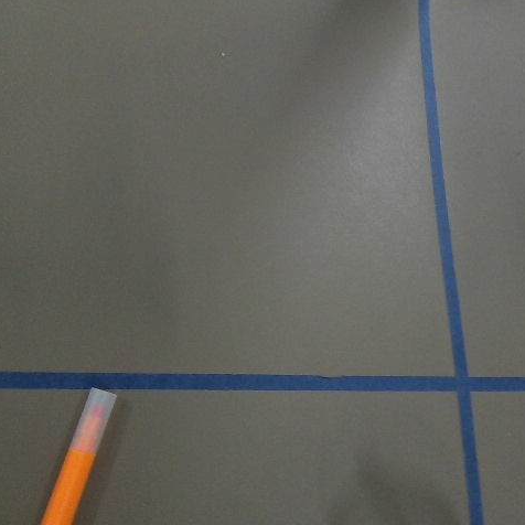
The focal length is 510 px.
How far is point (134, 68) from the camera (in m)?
0.365
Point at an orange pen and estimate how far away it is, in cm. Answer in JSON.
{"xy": [78, 461], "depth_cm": 29.1}
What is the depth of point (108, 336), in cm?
31.7
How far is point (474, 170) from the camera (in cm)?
38.8
